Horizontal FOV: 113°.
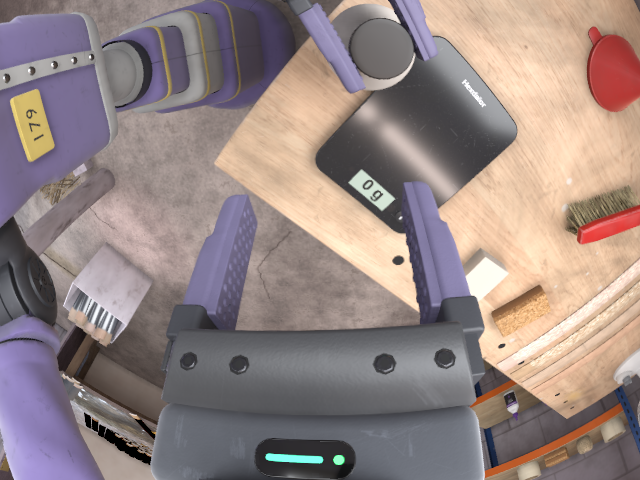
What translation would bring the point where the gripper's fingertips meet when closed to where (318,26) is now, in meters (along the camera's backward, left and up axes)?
(-0.013, 0.003, 0.095)

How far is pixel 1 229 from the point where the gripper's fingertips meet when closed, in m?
0.268

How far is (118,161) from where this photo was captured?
1348mm

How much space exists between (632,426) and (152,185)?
2.433 meters

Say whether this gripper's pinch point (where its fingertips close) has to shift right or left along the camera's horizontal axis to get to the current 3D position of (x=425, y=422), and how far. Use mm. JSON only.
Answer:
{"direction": "right", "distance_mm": 18}

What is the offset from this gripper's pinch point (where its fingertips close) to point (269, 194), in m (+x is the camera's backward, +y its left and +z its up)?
(-0.305, 0.071, 0.047)

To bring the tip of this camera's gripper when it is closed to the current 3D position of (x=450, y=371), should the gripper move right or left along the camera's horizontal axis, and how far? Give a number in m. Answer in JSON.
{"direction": "right", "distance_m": 0.024}

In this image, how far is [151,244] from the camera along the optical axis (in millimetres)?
1628

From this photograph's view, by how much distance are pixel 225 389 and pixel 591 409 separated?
6.975 ft

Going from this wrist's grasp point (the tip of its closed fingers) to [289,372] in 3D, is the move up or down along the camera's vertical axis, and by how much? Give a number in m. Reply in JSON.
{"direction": "down", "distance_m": 0.043}

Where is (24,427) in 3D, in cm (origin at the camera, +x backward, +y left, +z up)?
(-13.5, 21.2, -13.4)

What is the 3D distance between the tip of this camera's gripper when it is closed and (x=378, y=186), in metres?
0.283

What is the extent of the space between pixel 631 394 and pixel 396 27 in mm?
2092

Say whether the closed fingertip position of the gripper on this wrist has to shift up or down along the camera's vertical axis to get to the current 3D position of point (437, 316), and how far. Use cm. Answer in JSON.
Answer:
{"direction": "down", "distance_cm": 3.7}

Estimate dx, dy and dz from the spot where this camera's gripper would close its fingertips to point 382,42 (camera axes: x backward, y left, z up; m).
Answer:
(-0.021, -0.031, 0.092)

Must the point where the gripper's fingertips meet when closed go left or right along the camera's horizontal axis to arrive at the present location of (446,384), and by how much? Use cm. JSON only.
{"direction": "right", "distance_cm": 2.3}

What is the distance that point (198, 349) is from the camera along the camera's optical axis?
0.070 m

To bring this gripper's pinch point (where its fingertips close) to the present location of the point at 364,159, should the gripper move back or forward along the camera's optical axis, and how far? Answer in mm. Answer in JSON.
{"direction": "forward", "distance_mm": 250}

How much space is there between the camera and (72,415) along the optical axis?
7.29 inches

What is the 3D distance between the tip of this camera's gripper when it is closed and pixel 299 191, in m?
0.306
